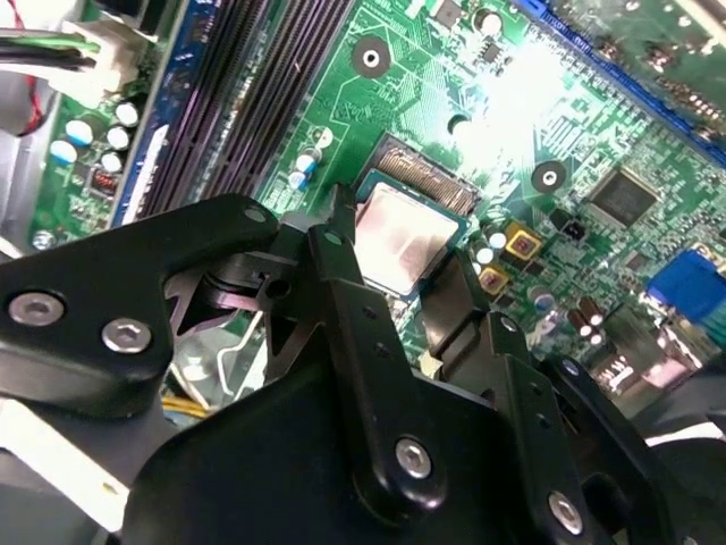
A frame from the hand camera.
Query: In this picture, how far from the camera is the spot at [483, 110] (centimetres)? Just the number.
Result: 14.8
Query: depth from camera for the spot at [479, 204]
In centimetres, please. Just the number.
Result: 16.4
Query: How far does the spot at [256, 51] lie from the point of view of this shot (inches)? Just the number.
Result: 5.4
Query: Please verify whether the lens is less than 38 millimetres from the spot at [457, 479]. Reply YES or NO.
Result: NO.
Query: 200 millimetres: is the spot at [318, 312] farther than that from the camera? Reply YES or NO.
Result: NO.
